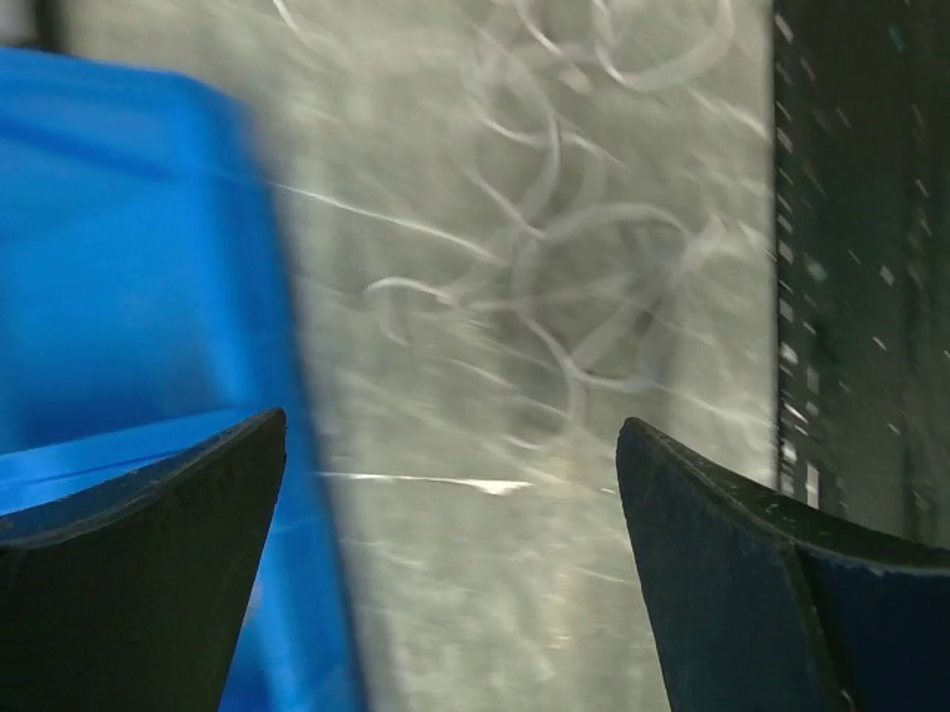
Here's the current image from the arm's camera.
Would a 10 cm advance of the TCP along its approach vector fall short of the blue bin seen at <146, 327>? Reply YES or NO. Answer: YES
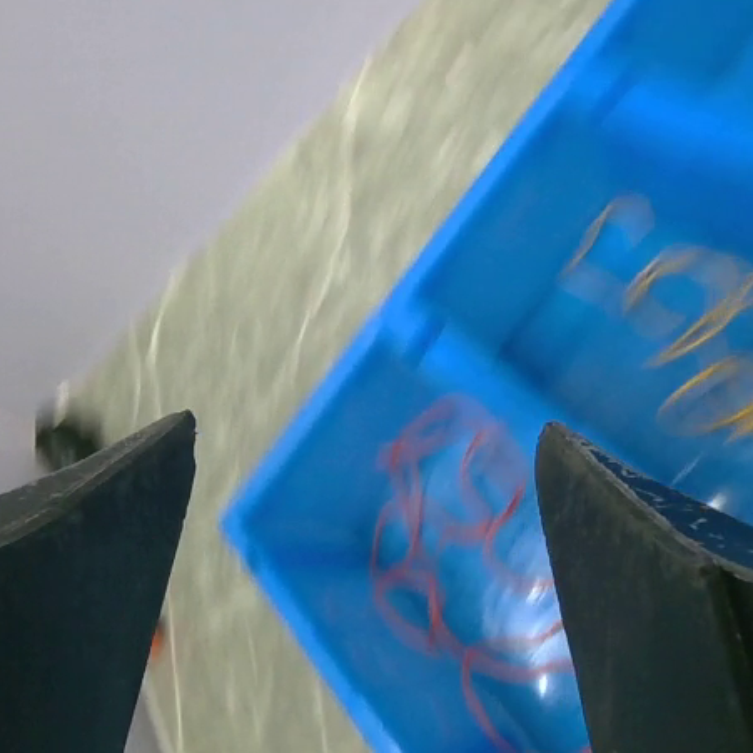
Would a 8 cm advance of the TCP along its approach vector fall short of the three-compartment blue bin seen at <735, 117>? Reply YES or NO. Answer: YES
